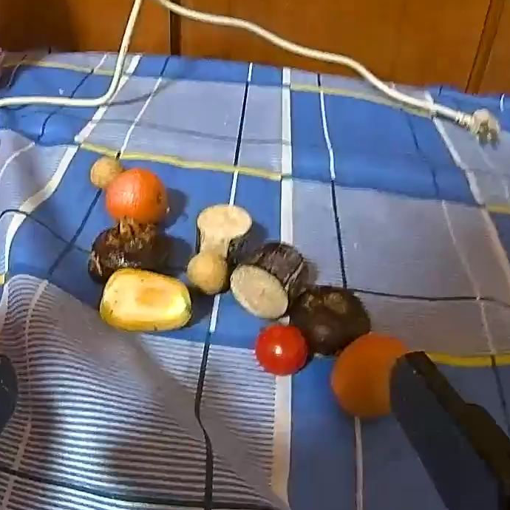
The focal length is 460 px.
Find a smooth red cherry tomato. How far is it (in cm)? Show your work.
Pixel: (279, 348)
Edges: (255, 349), (308, 349)
Apparent size = 308 - 255 = 53 px
Actual size ~ 2.6 cm
Depth = focal length * actual size / apparent size = 460 * 2.6 / 53 = 22.6 cm
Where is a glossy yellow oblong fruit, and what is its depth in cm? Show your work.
Pixel: (140, 298)
Edges: (102, 294), (190, 309)
Apparent size = sqrt((190 - 102)**2 + (309 - 294)**2) = 89 px
Actual size ~ 4.5 cm
Depth = focal length * actual size / apparent size = 460 * 4.5 / 89 = 23.3 cm
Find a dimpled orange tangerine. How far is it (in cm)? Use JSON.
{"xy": [361, 372], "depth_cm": 19.0}
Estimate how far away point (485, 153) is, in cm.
39.5
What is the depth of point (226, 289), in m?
0.26
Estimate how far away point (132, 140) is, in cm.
37.4
